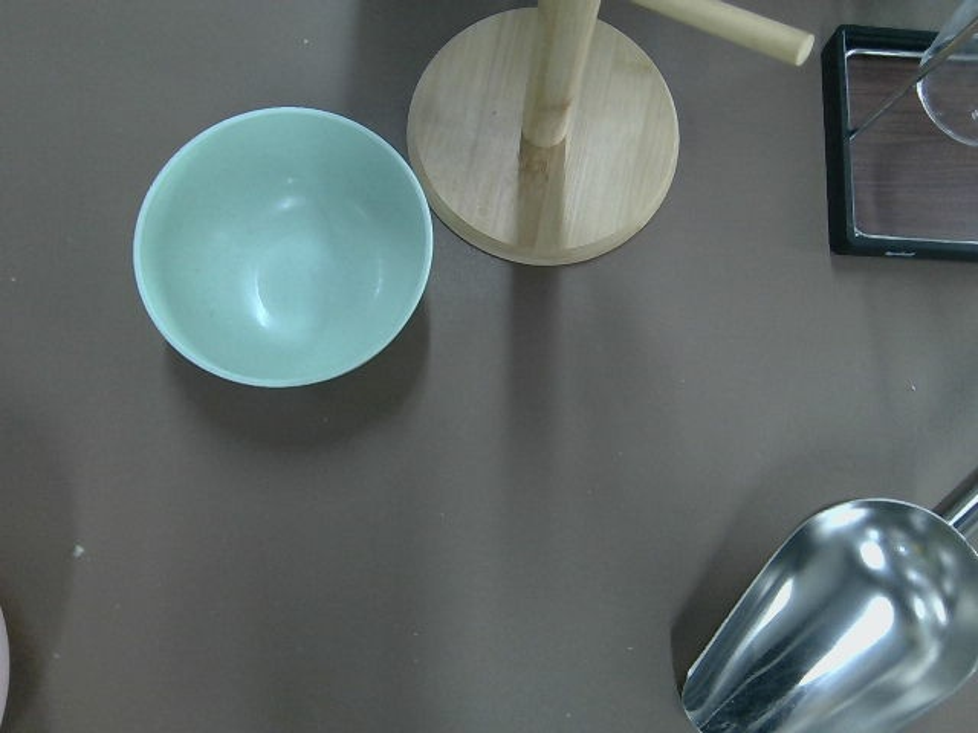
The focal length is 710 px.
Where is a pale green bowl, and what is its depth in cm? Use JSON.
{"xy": [283, 246], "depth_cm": 36.7}
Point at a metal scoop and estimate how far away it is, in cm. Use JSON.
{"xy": [833, 626], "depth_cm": 32.8}
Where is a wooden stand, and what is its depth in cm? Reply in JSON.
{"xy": [543, 145], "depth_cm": 38.1}
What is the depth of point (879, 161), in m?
0.396
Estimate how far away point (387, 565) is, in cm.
35.0
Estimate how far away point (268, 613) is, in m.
0.344
